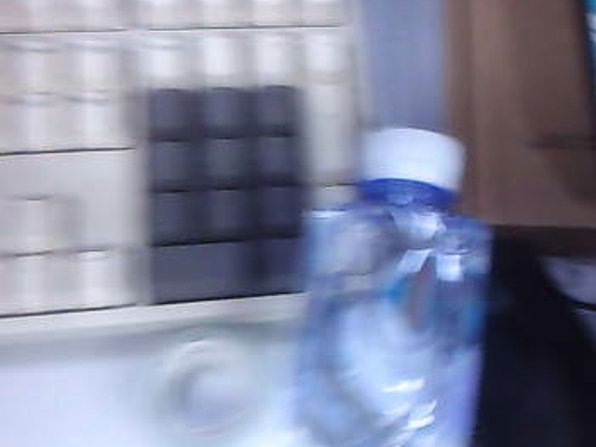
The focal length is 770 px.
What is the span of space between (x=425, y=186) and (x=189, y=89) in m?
0.102

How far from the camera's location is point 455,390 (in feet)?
0.728

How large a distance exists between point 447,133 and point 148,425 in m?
0.160

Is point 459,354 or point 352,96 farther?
point 352,96

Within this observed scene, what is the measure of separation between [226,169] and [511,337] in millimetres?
116

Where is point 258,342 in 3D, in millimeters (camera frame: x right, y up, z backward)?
(-14, -43, -282)

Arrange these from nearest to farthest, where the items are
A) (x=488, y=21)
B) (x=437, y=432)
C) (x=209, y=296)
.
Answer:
(x=437, y=432) < (x=209, y=296) < (x=488, y=21)

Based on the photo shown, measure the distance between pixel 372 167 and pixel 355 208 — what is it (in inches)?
0.55

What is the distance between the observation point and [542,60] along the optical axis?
12.60 inches

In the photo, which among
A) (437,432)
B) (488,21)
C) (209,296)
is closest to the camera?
(437,432)

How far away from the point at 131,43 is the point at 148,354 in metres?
0.114

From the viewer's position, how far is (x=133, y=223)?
279 millimetres

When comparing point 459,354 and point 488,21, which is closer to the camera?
point 459,354

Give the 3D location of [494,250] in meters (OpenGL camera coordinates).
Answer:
(0.075, -0.010, -0.287)

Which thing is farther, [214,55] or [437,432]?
[214,55]

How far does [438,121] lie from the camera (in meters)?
0.340

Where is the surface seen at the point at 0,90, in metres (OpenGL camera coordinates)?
(-0.103, 0.046, -0.291)

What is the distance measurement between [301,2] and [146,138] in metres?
0.077

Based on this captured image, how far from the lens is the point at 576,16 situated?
0.329 metres

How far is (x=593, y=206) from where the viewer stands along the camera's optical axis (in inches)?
11.51

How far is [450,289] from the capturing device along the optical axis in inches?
8.91

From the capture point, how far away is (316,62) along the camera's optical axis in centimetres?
29.3

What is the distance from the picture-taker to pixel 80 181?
0.282 m
